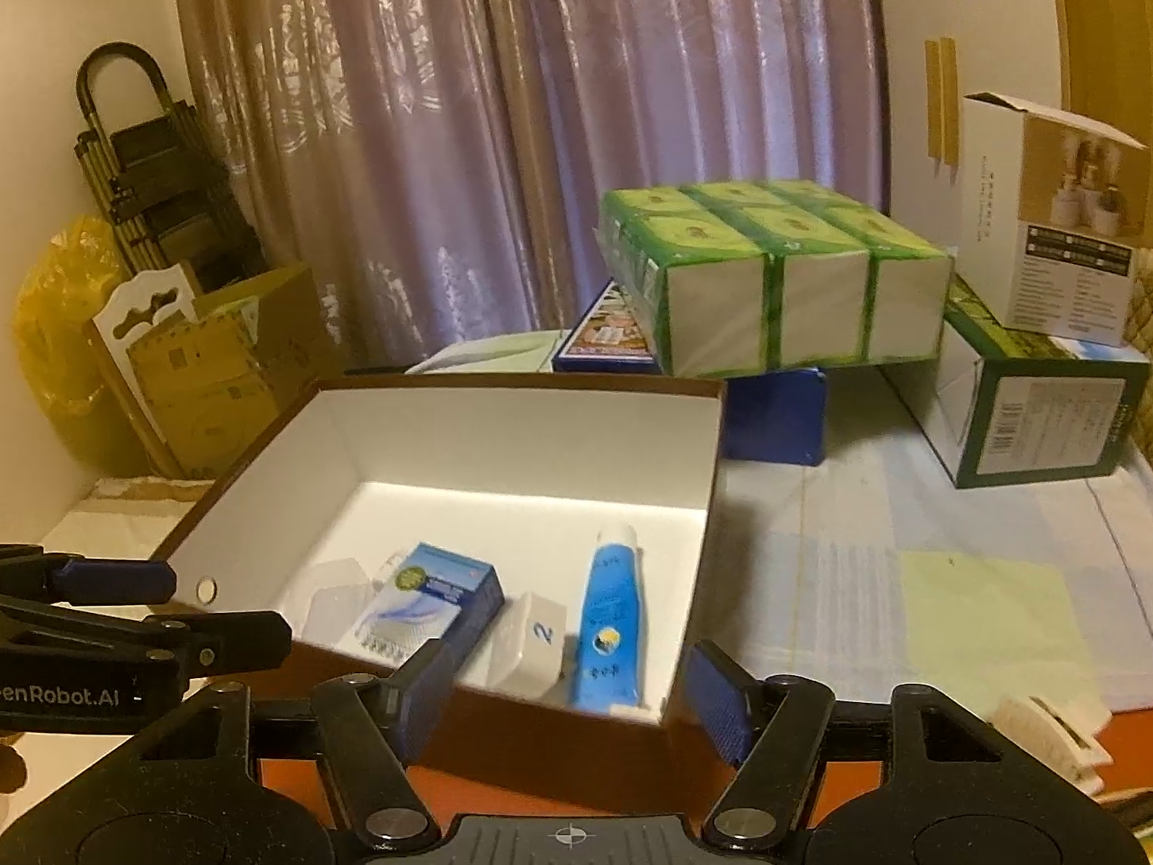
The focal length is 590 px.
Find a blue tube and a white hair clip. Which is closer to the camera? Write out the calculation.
Blue tube: pixel (612, 616), depth: about 36.6 cm
White hair clip: pixel (1049, 735), depth: about 22.4 cm
Depths: 22.4 < 36.6
Closer to the camera: white hair clip
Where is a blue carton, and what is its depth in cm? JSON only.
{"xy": [433, 600], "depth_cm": 36.6}
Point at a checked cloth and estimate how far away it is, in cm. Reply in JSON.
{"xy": [930, 596], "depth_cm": 35.0}
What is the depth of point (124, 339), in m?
1.029
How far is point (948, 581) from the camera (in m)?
0.355
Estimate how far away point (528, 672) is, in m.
0.313
